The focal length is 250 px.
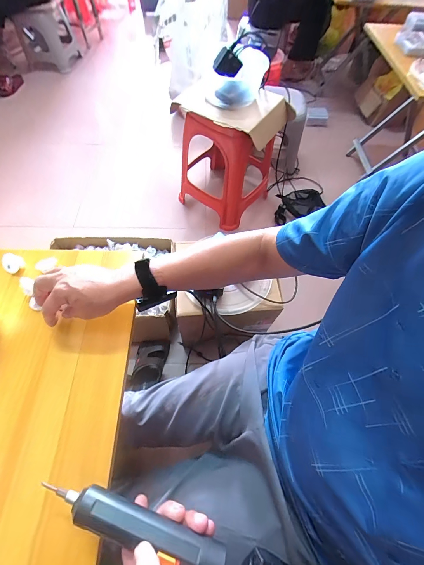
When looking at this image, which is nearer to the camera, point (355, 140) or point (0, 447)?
point (0, 447)

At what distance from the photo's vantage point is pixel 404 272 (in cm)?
20.8

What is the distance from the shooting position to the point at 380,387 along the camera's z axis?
0.785 feet

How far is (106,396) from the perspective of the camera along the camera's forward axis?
0.38 metres

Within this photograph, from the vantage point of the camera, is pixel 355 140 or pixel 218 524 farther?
pixel 355 140

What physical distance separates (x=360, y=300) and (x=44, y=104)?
193.6 centimetres

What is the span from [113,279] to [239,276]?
0.19 m

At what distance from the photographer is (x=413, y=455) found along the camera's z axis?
0.21 meters

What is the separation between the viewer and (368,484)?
0.822 feet

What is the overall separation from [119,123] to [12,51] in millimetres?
708

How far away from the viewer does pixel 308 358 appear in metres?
0.32

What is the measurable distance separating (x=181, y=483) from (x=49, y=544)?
236mm

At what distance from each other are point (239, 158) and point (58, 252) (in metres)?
0.66

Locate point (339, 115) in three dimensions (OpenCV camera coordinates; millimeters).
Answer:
(629, -820, 1246)

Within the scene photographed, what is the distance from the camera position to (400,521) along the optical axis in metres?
0.22

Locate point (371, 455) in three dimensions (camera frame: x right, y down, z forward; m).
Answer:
(0.159, 0.172, 0.252)

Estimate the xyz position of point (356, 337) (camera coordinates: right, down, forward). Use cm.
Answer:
(14.8, 5.6, 25.9)

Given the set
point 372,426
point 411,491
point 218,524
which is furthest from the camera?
point 218,524

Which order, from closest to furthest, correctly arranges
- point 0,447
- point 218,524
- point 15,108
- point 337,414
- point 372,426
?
1. point 372,426
2. point 337,414
3. point 0,447
4. point 218,524
5. point 15,108

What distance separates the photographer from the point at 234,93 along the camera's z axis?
0.76 m

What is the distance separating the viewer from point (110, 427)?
357 millimetres

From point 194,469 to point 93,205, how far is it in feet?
5.69

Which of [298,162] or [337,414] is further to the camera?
[298,162]
